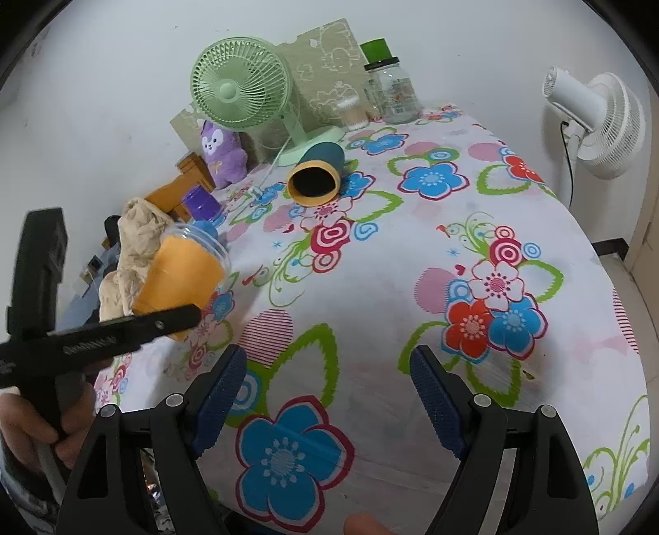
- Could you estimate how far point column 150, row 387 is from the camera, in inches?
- Approximately 9 in.
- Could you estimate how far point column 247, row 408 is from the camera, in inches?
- Approximately 6 in.
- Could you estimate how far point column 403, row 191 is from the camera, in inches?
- Approximately 10 in.
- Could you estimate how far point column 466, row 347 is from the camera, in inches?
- Approximately 5 in.
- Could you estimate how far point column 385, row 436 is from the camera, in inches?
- Approximately 5 in.
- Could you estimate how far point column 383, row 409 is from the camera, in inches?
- Approximately 5 in.
